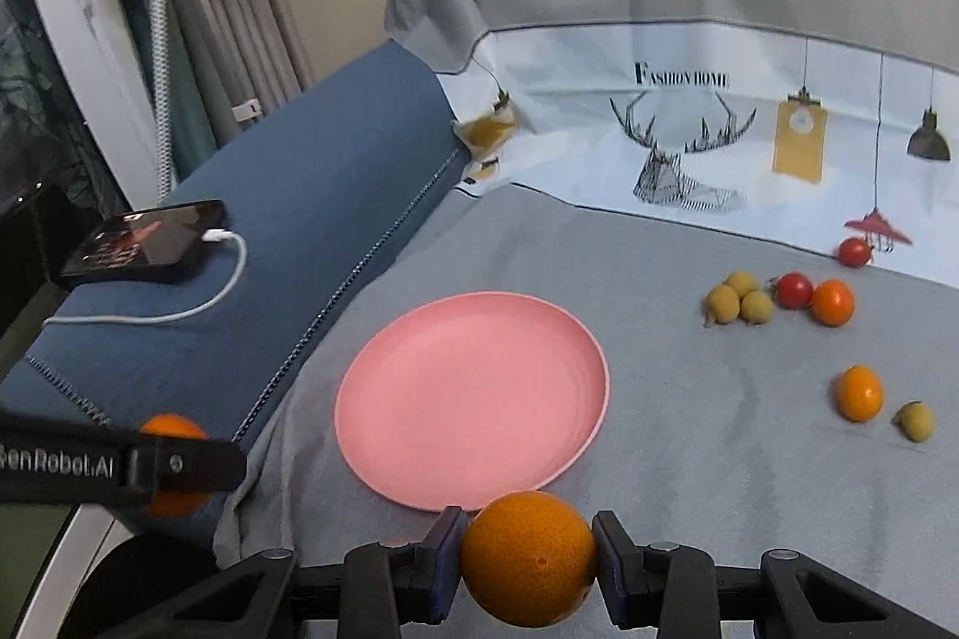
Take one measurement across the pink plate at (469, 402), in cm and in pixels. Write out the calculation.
Physical size ≈ 19.6 cm
Edge pixels: (340, 446), (602, 353)
Size in pixels = √((602 − 340)² + (446 − 353)²) = 278 px
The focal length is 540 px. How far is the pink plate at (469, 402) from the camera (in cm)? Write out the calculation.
Depth = focal length × physical size / size in pixels = 540 × 19.6 / 278 = 38.1 cm
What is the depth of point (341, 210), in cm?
43.6
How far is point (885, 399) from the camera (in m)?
0.35
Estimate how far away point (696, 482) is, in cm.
33.4
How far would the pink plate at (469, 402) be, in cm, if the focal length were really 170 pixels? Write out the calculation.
Depth = focal length × physical size / size in pixels = 170 × 19.6 / 278 = 12.0 cm
